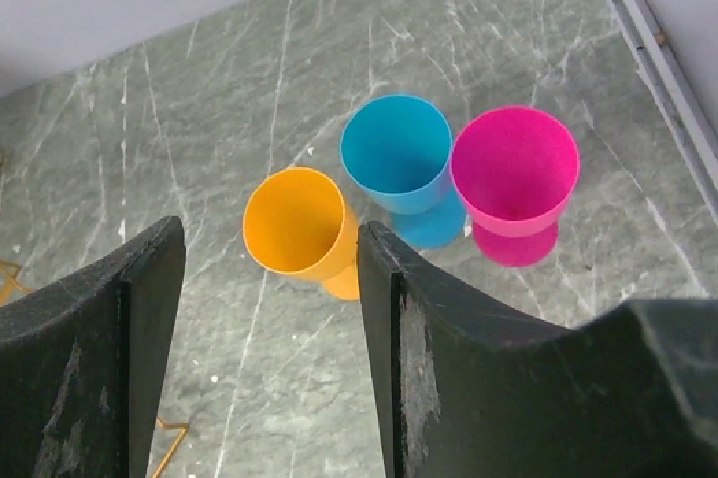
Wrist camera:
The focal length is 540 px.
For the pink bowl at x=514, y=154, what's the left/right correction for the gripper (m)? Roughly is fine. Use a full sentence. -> Compared with the fingertips, the pink bowl at x=514, y=154 sits off to the side by 0.17 m right.
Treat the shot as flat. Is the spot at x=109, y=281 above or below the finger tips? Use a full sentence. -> In the shot, the spot at x=109, y=281 is below the finger tips.
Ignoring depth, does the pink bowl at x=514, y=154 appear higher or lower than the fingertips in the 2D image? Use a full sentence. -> In the 2D image, the pink bowl at x=514, y=154 appears higher than the fingertips.
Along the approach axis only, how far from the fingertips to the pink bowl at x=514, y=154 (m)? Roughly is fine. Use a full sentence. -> The along-axis distance from the fingertips to the pink bowl at x=514, y=154 works out to 0.19 m.
